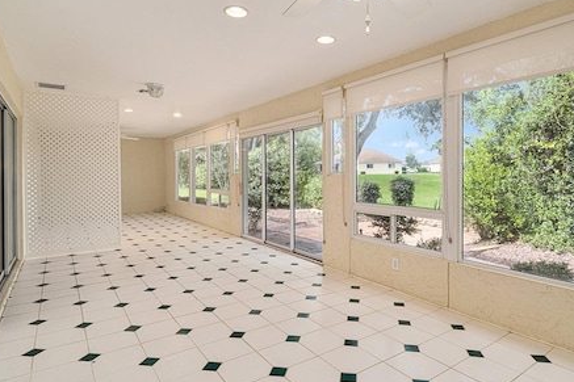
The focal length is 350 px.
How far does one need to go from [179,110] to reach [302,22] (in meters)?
4.72

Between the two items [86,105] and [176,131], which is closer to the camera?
[86,105]

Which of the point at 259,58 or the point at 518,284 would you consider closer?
the point at 518,284

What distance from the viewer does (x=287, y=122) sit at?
5.71m

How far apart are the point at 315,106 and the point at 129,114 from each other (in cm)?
455

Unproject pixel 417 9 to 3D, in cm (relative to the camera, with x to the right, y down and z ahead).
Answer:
(77, -106, 197)

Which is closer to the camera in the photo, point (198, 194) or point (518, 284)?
point (518, 284)

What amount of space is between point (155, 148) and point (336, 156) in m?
8.88

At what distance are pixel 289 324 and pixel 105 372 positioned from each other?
1403mm

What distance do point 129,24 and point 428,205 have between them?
325 centimetres

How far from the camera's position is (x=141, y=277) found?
481 cm

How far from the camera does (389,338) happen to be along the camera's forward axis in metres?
2.87

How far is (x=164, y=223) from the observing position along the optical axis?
31.5 feet

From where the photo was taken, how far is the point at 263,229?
683 centimetres

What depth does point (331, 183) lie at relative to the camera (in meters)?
4.82

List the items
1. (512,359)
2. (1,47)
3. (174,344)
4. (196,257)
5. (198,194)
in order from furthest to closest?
(198,194) > (196,257) > (1,47) > (174,344) > (512,359)

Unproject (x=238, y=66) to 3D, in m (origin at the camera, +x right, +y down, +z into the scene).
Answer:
(-0.55, -1.49, 4.23)

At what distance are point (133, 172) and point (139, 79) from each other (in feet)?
24.3

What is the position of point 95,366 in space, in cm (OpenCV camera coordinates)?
(-133, 123, 267)

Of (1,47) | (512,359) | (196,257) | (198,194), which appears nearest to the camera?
(512,359)

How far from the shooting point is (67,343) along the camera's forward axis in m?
3.06

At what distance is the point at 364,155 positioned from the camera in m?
4.34

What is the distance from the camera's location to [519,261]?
284 cm
